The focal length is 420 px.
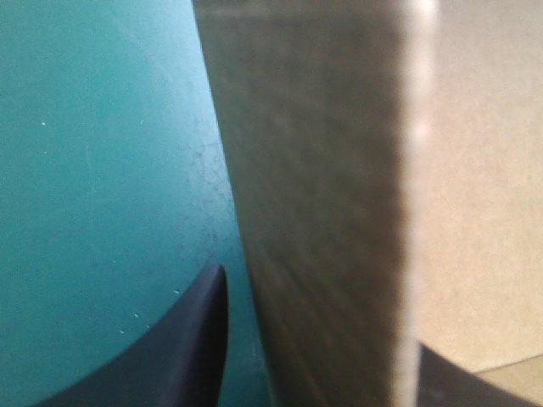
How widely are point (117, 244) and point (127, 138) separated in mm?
66

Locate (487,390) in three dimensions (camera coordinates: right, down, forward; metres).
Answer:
(0.031, 0.030, 0.060)

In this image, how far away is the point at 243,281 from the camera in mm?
255

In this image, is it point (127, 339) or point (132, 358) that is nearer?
point (132, 358)

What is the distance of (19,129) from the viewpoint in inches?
10.27

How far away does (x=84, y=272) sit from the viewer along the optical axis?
0.254 m

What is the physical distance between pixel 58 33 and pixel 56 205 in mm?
109

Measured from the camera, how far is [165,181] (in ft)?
0.866

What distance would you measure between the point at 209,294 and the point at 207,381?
0.018 meters

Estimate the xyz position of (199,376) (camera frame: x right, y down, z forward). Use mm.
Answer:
(-13, 37, 80)

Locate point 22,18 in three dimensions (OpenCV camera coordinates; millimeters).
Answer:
(-156, -104, 269)

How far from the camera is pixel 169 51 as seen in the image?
27.0 centimetres

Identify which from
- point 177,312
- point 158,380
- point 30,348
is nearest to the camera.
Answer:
point 158,380

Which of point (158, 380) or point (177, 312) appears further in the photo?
point (177, 312)

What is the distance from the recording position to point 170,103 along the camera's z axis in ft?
0.879

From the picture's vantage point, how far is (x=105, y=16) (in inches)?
10.66

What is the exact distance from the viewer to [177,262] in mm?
257

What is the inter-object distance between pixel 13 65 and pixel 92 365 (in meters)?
0.190

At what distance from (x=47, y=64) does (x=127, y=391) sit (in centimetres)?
25.9

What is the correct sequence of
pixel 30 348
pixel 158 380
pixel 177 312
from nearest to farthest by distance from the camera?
pixel 158 380 < pixel 177 312 < pixel 30 348

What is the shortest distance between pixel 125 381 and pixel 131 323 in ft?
0.671

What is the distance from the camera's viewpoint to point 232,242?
258 mm

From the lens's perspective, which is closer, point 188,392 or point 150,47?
point 188,392
